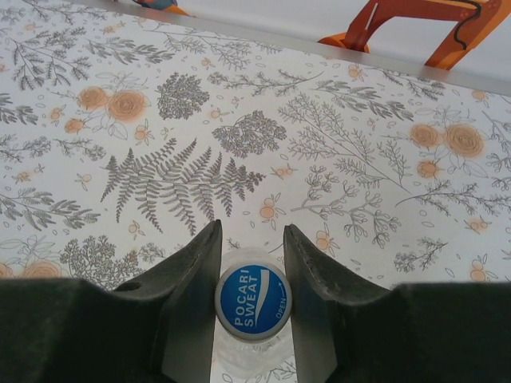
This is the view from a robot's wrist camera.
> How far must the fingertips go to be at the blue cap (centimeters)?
4.0cm
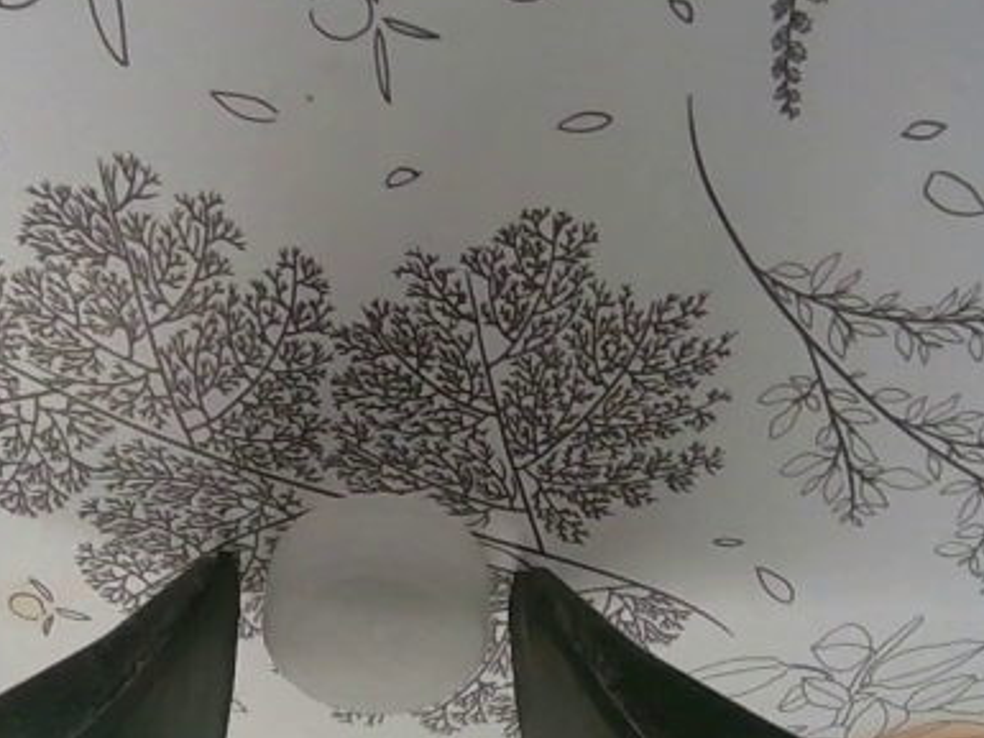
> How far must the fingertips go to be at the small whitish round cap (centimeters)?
1.2cm
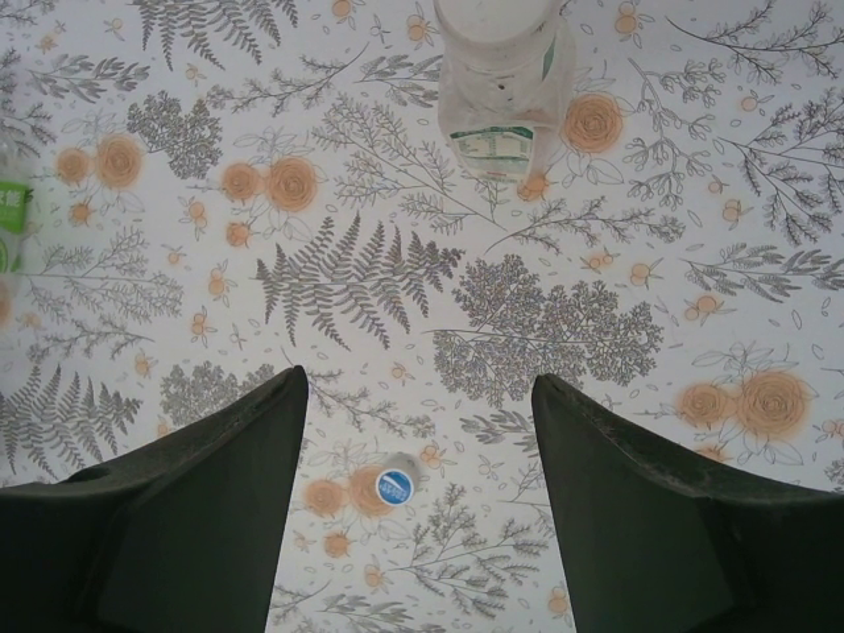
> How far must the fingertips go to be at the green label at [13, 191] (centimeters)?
42.5cm
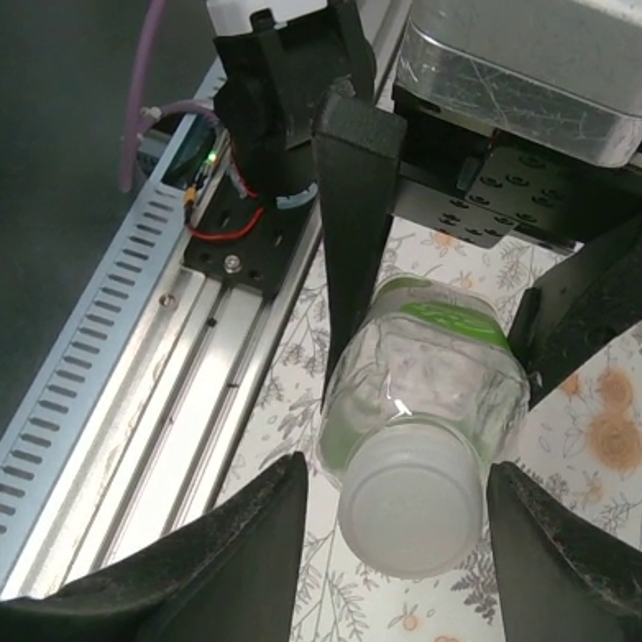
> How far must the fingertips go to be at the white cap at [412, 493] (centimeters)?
0.9cm
